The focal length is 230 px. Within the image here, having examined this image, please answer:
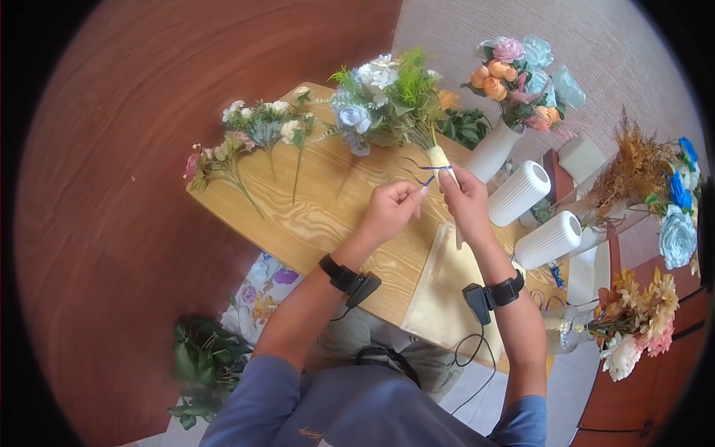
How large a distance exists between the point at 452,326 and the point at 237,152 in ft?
2.25

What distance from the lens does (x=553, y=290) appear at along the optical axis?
0.52 m

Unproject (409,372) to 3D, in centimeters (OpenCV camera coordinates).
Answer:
(11.5, 36.7, 52.0)

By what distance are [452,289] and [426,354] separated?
251 mm

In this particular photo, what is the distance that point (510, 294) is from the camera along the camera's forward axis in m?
0.29

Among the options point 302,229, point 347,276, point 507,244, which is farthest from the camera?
point 507,244

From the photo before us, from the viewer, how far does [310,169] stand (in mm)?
564

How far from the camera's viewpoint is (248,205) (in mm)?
506

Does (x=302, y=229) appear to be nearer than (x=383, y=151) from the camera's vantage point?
Yes

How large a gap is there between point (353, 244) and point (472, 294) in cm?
20.3

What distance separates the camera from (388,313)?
44.8 cm

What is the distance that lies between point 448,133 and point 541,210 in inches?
34.36

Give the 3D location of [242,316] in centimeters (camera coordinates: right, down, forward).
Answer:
(-64.3, 42.9, 100.4)

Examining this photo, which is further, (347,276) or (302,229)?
(302,229)

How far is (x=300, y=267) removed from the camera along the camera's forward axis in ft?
1.51

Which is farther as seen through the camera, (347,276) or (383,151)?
(383,151)

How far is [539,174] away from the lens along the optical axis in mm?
405

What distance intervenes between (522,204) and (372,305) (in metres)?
0.43

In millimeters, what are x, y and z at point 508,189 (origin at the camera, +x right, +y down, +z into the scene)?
(353, -109, 483)

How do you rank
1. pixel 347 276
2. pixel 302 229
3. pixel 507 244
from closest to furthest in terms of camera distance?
pixel 347 276 < pixel 302 229 < pixel 507 244

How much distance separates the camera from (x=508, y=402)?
221 mm

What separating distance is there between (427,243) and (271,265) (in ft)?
2.97

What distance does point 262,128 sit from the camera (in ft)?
1.78
